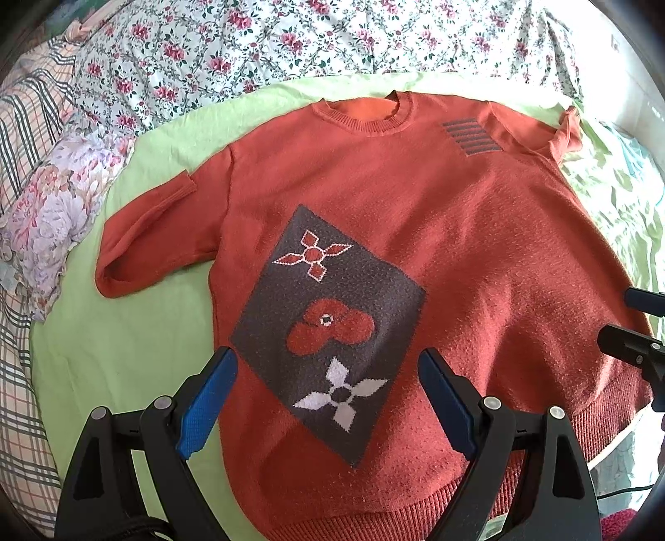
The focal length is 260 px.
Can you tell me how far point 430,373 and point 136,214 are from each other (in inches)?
17.02

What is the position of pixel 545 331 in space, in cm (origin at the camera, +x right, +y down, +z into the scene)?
(18.4, 4.3, 15.6)

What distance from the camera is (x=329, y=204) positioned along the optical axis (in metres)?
0.271

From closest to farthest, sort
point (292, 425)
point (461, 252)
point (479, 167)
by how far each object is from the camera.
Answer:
point (292, 425) → point (461, 252) → point (479, 167)

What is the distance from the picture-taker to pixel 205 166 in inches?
13.30

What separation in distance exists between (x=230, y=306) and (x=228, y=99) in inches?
18.18

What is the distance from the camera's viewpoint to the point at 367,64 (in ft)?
1.272

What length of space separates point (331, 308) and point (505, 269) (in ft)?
0.531

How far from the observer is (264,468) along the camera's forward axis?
0.500ft

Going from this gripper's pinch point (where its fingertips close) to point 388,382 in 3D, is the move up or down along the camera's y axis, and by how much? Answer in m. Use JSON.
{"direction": "down", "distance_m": 0.041}

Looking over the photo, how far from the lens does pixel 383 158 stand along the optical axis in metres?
0.303

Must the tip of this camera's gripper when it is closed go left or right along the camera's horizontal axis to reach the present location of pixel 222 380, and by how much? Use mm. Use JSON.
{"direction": "left", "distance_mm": 43}

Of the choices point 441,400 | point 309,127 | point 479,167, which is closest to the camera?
point 441,400

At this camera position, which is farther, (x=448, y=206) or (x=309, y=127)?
(x=309, y=127)

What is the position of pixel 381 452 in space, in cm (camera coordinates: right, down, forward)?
(3.6, 11.6, 14.2)

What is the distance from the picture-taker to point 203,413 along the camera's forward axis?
2.88 inches

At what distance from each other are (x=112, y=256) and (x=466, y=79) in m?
0.729

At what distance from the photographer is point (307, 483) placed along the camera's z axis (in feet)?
0.455

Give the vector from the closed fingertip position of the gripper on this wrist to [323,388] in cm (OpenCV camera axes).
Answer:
(-0.3, 4.7, 5.2)

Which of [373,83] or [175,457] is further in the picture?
[373,83]

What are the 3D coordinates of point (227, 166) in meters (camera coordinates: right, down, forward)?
(-0.146, -0.165, 0.327)

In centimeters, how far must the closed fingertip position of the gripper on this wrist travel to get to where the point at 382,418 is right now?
7.9

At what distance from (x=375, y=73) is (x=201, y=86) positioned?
1.174 feet

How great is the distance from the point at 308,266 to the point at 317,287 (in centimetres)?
2.4

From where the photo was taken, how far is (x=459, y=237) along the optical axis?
0.753ft

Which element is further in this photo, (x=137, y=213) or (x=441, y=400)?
(x=137, y=213)

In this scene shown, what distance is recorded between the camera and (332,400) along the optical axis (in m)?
0.177
